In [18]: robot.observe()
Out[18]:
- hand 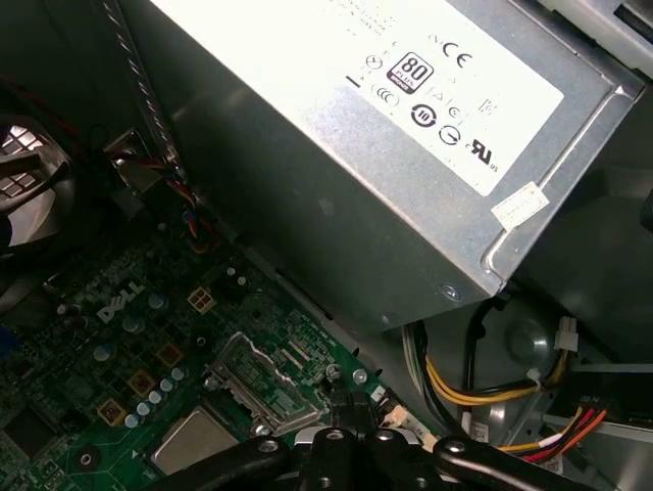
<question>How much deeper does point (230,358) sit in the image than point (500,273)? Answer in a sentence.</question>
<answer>Behind point (500,273), at a greater camera distance, sits point (230,358), by 12.1 centimetres.</answer>
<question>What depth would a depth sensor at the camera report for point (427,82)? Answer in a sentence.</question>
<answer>The camera sees point (427,82) at a depth of 10.5 centimetres.</answer>
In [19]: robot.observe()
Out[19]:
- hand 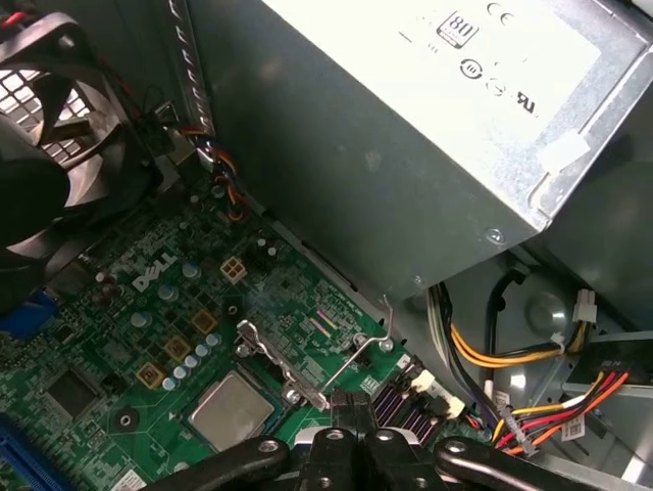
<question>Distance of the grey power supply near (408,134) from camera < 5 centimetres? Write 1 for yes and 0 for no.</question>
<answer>0</answer>
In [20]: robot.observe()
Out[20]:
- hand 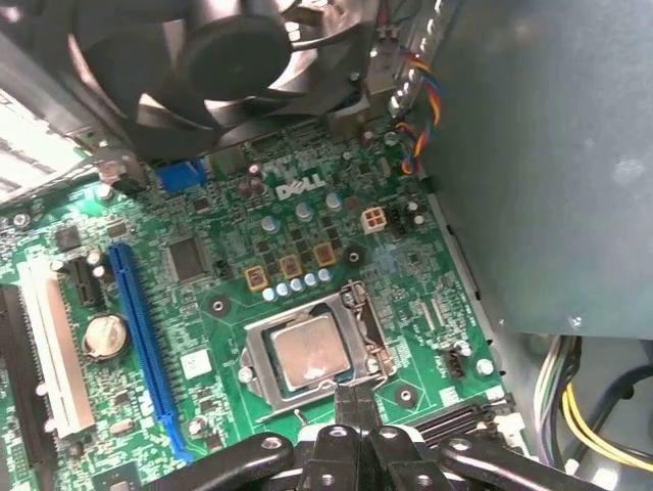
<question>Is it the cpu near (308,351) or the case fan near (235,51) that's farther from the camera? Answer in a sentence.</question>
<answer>Of the two, the cpu near (308,351) and the case fan near (235,51), the farther is the cpu.</answer>
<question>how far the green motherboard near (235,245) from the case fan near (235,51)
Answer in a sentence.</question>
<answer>A string stretched from the green motherboard near (235,245) to the case fan near (235,51) would measure 11.4 centimetres.</answer>
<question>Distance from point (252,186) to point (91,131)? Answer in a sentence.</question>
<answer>Measured in 3D, the distance from point (91,131) to point (252,186) is 7.6 centimetres.</answer>
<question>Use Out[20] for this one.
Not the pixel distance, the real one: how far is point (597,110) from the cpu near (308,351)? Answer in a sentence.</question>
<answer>Measured in 3D, the distance from point (597,110) to the cpu near (308,351) is 15.2 centimetres.</answer>
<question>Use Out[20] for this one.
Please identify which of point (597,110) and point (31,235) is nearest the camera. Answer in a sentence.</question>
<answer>Between point (597,110) and point (31,235), the one closer to the camera is point (597,110).</answer>
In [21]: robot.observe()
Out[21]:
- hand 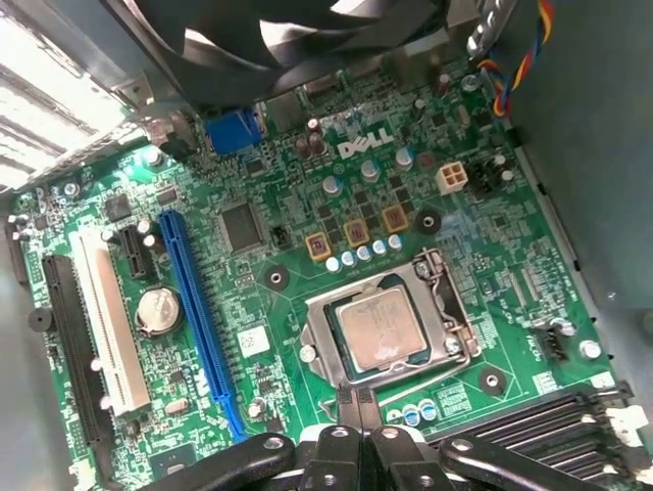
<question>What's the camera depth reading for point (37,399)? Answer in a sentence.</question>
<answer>The distance from the camera to point (37,399) comes out to 19.1 centimetres.</answer>
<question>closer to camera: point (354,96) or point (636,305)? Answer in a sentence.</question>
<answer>Weighing point (354,96) against point (636,305) for camera distance, the nearer is point (636,305).</answer>
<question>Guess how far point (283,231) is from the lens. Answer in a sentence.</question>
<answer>Looking through the camera, point (283,231) is about 19.1 centimetres away.</answer>
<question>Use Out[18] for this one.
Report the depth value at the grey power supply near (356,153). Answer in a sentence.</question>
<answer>The distance between the lens and the grey power supply near (356,153) is 9.7 centimetres.</answer>
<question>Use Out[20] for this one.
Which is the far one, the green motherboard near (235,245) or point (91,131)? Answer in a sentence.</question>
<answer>Checking the green motherboard near (235,245) against point (91,131), the farther from the camera turns out to be the green motherboard near (235,245).</answer>
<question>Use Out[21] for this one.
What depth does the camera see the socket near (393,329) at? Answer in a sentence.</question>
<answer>Measured from the camera, the socket near (393,329) is 17.5 centimetres away.</answer>
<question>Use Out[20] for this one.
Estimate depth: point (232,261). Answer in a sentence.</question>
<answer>As far as I can tell, point (232,261) is 21.3 centimetres from the camera.</answer>
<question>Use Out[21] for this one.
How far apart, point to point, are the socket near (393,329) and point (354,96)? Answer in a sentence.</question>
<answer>The direct distance between the socket near (393,329) and point (354,96) works out to 11.3 centimetres.</answer>
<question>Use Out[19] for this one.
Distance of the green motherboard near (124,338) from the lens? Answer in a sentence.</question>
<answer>The camera sees the green motherboard near (124,338) at a depth of 21.1 centimetres.</answer>
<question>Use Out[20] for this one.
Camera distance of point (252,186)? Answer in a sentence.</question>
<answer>From the lens, point (252,186) is about 20.9 centimetres away.</answer>
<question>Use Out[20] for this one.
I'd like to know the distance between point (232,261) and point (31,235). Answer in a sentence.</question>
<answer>Taking depth into account, point (232,261) and point (31,235) are 10.9 centimetres apart.</answer>
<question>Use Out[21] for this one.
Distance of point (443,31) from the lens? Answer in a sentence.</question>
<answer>Point (443,31) appears at a camera distance of 16.2 centimetres.</answer>
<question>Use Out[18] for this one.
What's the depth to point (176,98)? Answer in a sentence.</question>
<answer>The estimated depth of point (176,98) from the camera is 14.3 centimetres.</answer>
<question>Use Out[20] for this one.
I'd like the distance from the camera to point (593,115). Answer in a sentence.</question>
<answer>The depth of point (593,115) is 10.6 centimetres.</answer>
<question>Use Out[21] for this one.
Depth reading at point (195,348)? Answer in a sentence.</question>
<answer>The depth at point (195,348) is 18.9 centimetres.</answer>
